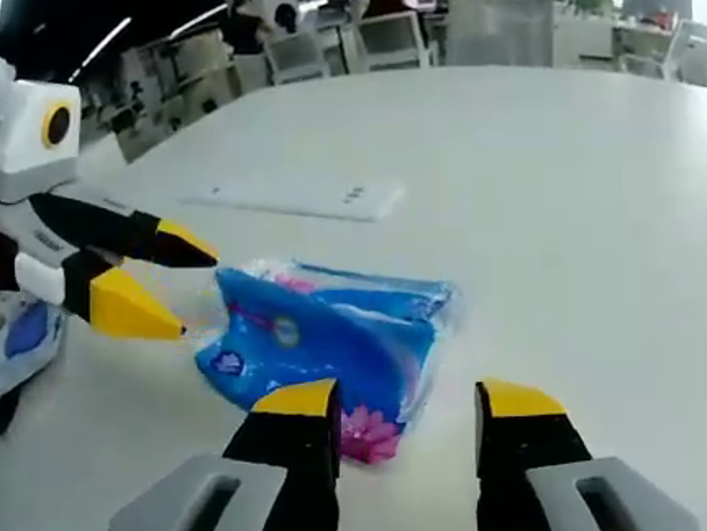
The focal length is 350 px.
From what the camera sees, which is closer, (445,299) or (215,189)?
(445,299)

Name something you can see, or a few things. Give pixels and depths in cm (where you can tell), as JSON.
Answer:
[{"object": "blue-and-white packet", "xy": [23, 336]}, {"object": "power strip", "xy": [291, 197], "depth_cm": 33.7}]

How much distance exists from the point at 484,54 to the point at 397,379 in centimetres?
133.2

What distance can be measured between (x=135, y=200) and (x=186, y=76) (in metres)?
5.359

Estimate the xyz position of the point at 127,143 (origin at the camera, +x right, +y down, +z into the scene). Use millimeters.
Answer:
(-3206, -1547, 3856)

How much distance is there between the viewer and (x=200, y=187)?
430mm

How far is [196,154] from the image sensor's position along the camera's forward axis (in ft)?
1.895

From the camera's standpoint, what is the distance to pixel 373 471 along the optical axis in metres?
0.134

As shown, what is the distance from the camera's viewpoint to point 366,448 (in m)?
0.131

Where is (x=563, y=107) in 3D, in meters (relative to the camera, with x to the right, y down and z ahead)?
(0.289, -0.217, 0.382)

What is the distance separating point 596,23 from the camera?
1.818 meters

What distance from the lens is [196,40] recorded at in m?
4.314

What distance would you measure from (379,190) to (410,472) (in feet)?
0.783

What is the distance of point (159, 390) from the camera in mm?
192

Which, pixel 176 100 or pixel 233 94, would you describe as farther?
pixel 176 100

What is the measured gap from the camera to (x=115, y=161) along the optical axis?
1697mm

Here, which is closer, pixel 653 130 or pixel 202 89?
pixel 653 130

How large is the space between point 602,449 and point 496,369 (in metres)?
0.068
